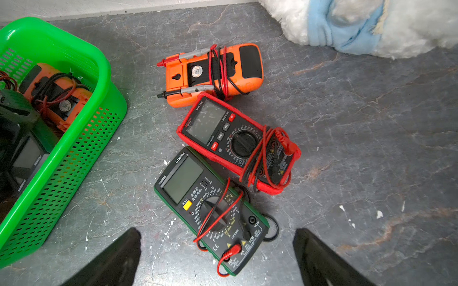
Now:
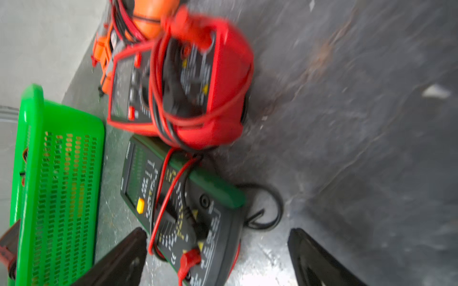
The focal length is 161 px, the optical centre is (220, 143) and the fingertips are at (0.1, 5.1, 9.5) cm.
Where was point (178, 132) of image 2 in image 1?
[258, 183]
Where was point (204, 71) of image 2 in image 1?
[283, 163]
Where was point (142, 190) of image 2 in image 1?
[192, 194]
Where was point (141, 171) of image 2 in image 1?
[193, 180]
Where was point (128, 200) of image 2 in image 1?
[166, 195]
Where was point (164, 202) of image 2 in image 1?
[224, 212]
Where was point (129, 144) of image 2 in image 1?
[183, 153]
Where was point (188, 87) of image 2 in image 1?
[271, 164]
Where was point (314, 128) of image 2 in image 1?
[303, 201]
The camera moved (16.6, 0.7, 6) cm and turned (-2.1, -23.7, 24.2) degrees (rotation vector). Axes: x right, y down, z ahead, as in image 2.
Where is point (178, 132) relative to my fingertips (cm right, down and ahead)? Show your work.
In image 1: (258, 183)
Lens distortion: small
Without the rotation = (258, 183) rotated by (2.1, 23.7, -24.2) degrees = (355, 146)
Parallax in x = 355 - 178 = 177 px
Pixels from centre = 355 - 220 = 135 px
Depth = (focal length · move right - pixels from centre · move ahead) / parallax = (161 · 16.6 - 135 · 6) / 177 = (2672.6 - 810) / 177 = 1862.6 / 177 = 10.5 cm
Right of the camera = (x - centre x) · depth / focal length = (178 - 220) · 10.5 / 161 = -2.7 cm
Down from the camera = (y - centre y) · depth / focal length = (132 - 143) · 10.5 / 161 = -0.7 cm
From the fingertips = (right, down, depth) - fingertips = (-2.7, -0.7, 10.5) - (0.1, 5.1, 9.5) = (-2.8, -5.8, 1.0) cm
Between the fingers? no
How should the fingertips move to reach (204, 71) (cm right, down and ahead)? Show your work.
In image 1: (283, 163)
Lens distortion: small
Without the rotation = (283, 163) rotated by (2.1, 23.7, -24.2) degrees = (382, 109)
Parallax in x = 382 - 204 = 178 px
Pixels from centre = 382 - 220 = 162 px
Depth = (focal length · move right - pixels from centre · move ahead) / parallax = (161 · 16.6 - 162 · 6) / 178 = (2672.6 - 972) / 178 = 1700.6 / 178 = 9.6 cm
Right of the camera ≈ -1.0 cm
Down from the camera ≈ -4.0 cm
From the fingertips = (right, down, depth) - fingertips = (-1.0, -4.0, 9.6) - (0.1, 5.1, 9.5) = (-1.1, -9.1, 0.1) cm
Between the fingers? no
